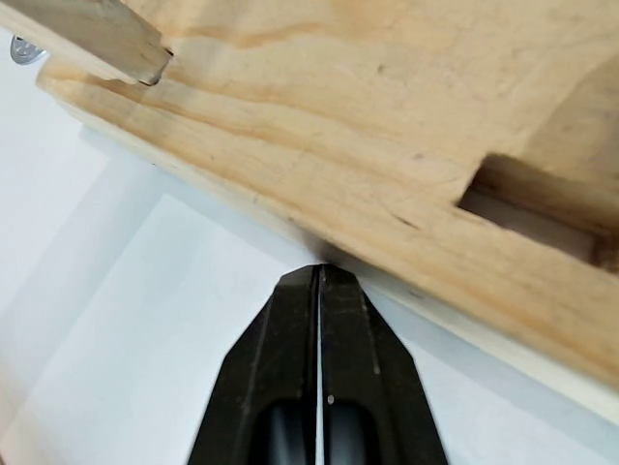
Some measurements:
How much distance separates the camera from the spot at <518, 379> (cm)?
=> 7.8
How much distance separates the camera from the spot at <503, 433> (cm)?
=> 7.8
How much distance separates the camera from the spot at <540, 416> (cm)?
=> 7.6
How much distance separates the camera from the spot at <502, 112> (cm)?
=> 6.4
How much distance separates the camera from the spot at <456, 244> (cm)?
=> 6.1
